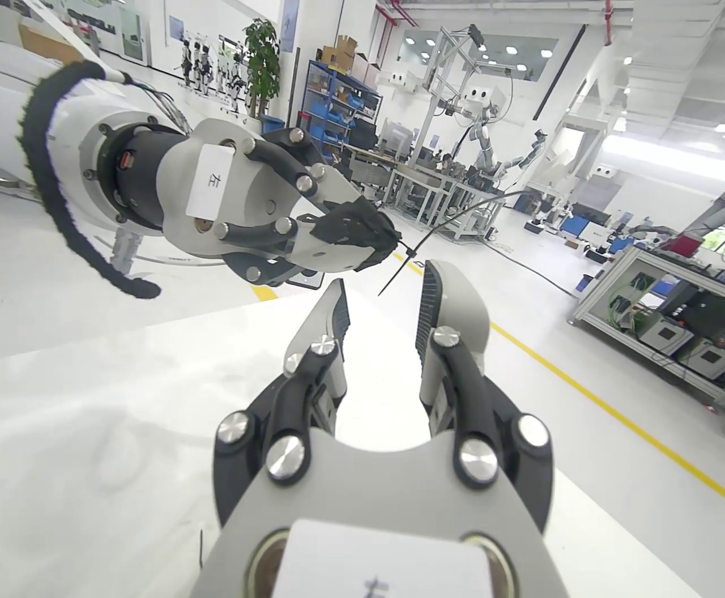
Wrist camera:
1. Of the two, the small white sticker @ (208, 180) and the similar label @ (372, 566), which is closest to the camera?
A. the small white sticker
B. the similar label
B
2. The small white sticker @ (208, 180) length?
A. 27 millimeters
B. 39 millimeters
B
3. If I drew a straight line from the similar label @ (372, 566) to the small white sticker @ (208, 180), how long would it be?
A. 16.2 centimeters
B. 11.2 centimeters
A
